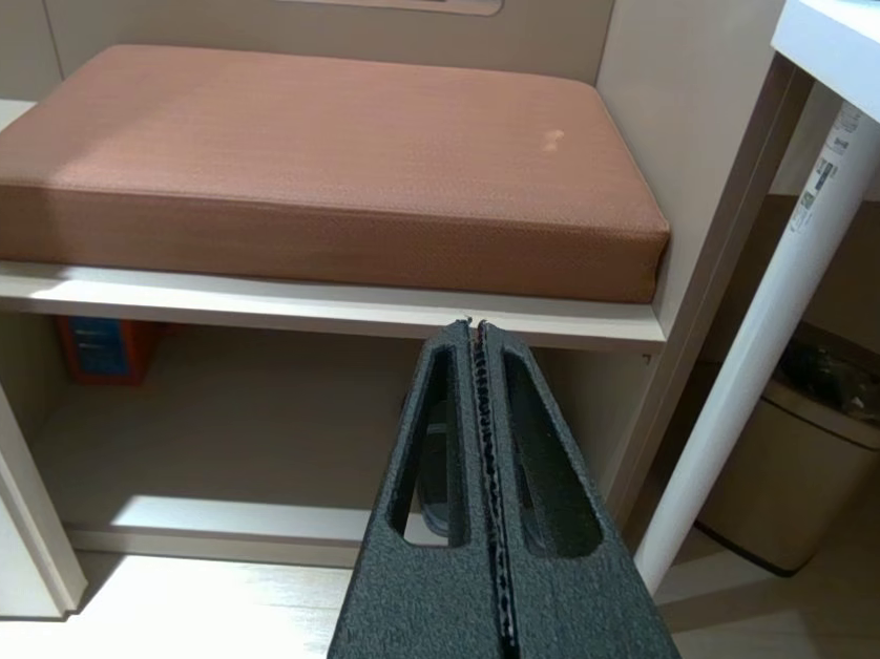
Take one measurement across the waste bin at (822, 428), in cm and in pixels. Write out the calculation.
True size ≈ 32.3 cm
Edge pixels: (753, 560), (865, 350)
Apparent size = √((865 − 753)² + (560 − 350)²) = 238 px
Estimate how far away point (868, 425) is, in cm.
76.4
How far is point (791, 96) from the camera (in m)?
0.494
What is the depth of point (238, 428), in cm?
100.8
